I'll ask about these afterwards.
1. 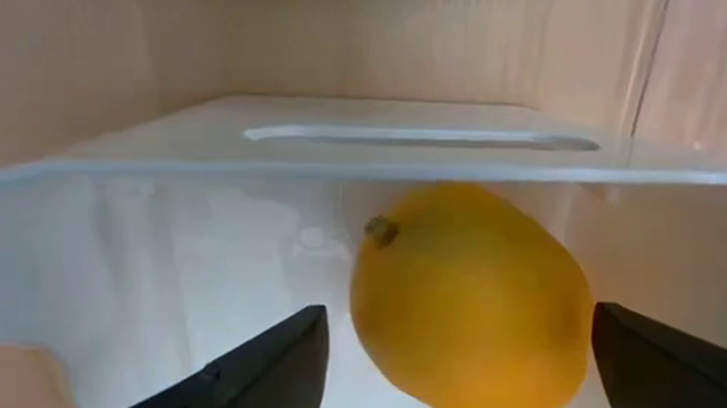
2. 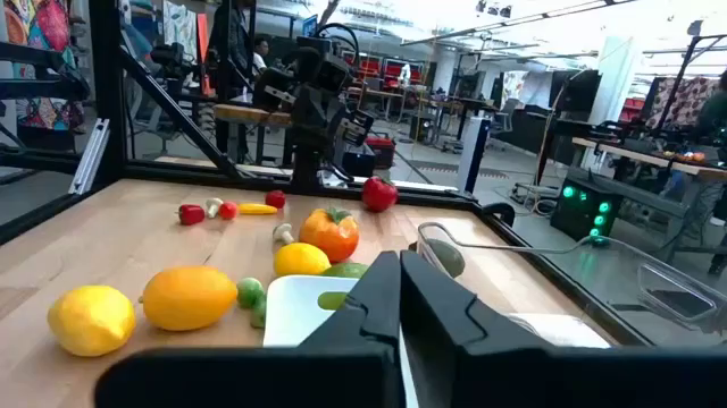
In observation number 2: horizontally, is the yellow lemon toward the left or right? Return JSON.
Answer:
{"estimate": "left"}
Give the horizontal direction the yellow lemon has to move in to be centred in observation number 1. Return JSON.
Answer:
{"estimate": "left"}
